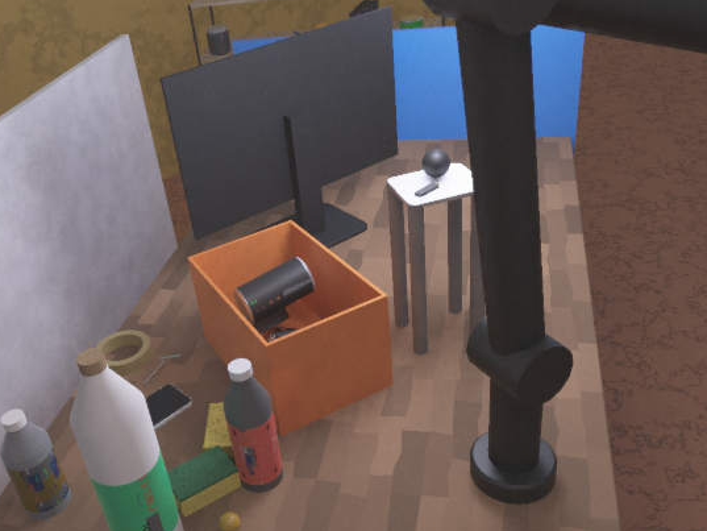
Say whether the sponge @ (x=203, y=480) is located less than 180 cm from the camera that shot this. Write 1 for yes and 0 for no.
1
Which is at a greater distance from the camera, the point at (x=315, y=273) or the bottle @ (x=252, y=430)?
The point at (x=315, y=273)
What's farther from the viewpoint: the point at (x=668, y=503) or the point at (x=54, y=460)?
The point at (x=668, y=503)
